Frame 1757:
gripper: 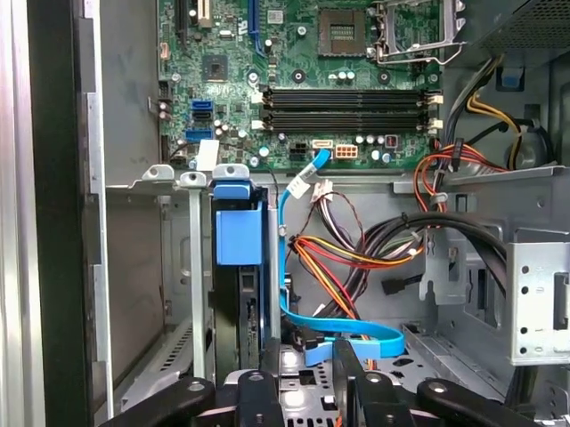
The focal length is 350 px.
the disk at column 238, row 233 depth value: 0.167 m
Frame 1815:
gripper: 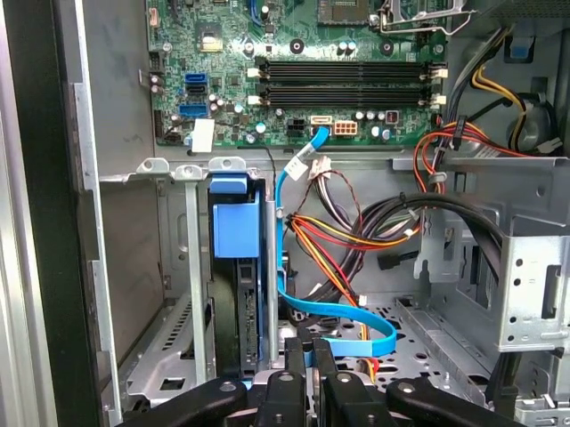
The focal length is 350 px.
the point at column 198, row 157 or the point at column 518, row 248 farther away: the point at column 198, row 157
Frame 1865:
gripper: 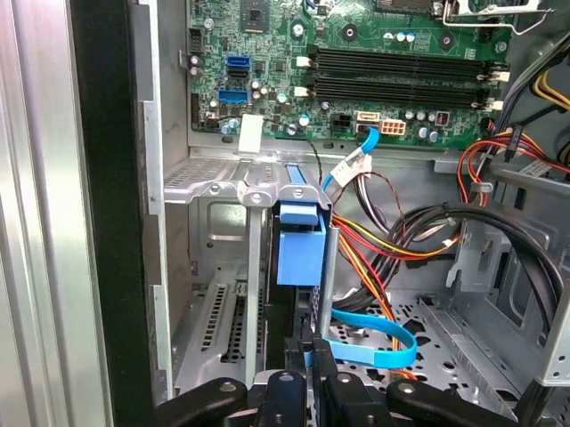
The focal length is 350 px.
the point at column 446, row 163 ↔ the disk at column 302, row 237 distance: 0.198 m
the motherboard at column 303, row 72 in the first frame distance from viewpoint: 0.302 m
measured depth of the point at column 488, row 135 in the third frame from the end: 0.321 m
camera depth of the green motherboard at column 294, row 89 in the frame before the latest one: 0.286 m
